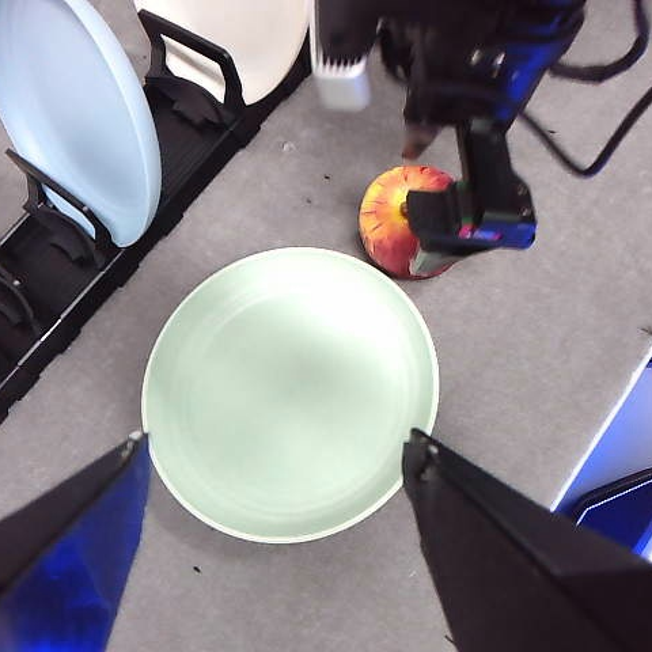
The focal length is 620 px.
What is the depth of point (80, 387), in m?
0.48
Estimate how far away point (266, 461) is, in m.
0.41
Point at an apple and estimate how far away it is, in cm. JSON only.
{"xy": [383, 226], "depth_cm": 39.6}
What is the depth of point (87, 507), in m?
0.10
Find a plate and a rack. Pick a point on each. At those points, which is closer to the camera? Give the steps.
Plate: at (291, 391), depth ≈ 43.0 cm
Rack: at (38, 260), depth ≈ 52.6 cm
Comparison: 43.0 < 52.6
Closer: plate
